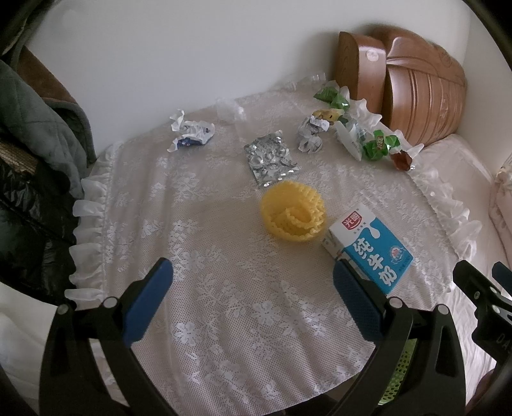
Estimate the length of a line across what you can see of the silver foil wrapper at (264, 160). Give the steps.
Actual size ≈ 7.3 cm
Endpoints: (250, 167), (289, 150)
Apparent size = sqrt((289 - 250)^2 + (167 - 150)^2) = 43 px
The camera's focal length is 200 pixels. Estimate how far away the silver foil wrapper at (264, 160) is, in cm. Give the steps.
Distance from the camera = focal length * actual size / apparent size = 200 * 7.3 / 43 = 34.0 cm
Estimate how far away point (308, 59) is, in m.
0.406
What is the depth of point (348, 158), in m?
0.314
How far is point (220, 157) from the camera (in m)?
0.340
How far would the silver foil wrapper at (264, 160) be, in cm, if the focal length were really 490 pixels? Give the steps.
Distance from the camera = focal length * actual size / apparent size = 490 * 7.3 / 43 = 83.2 cm
